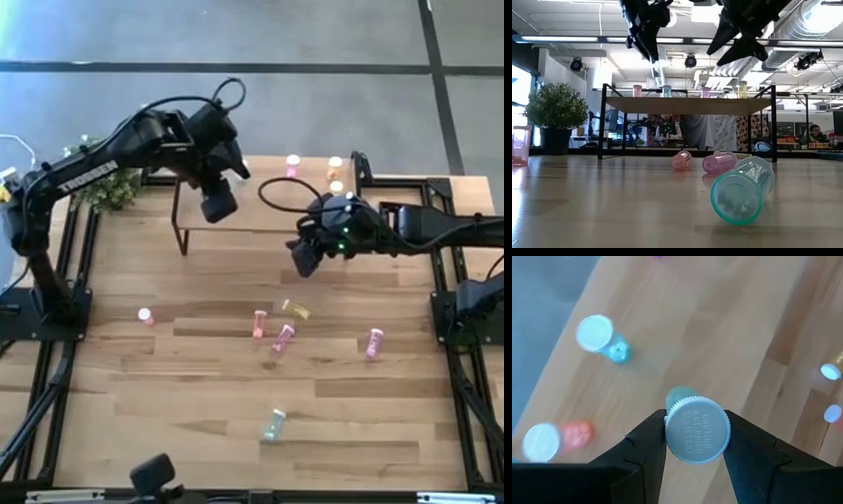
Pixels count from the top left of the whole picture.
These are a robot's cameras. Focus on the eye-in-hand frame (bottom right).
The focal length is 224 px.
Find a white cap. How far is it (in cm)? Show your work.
Location: (695, 430)
Edges: (698, 397), (698, 463)
Apparent size = 463 - 397 = 66 px
Physical size ~ 2.7 cm
Depth = focal length * physical size / apparent size = 224 * 2.7 / 66 = 9.2 cm
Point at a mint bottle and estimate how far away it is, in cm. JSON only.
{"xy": [597, 334], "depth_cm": 16.0}
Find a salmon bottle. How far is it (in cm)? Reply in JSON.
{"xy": [545, 442], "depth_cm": 15.5}
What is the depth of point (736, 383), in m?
0.21
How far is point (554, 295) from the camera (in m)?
1.29
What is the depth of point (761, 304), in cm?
21.1
